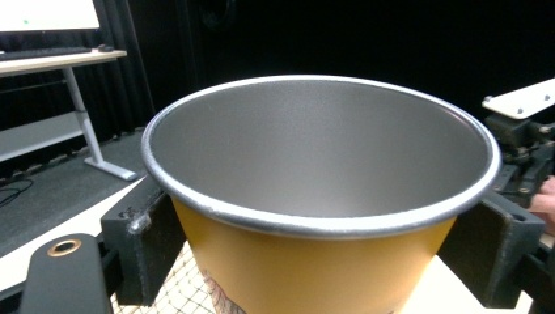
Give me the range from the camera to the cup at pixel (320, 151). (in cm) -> Roughly 10.1 cm.
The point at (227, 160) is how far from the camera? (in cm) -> Maybe 9.2 cm.
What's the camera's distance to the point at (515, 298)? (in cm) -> Approximately 7.0 cm.
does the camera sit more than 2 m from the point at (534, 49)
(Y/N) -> N.
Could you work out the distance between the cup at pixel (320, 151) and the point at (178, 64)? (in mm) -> Close to 1497 mm.
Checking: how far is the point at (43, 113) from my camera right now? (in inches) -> The depth is 69.6 in.
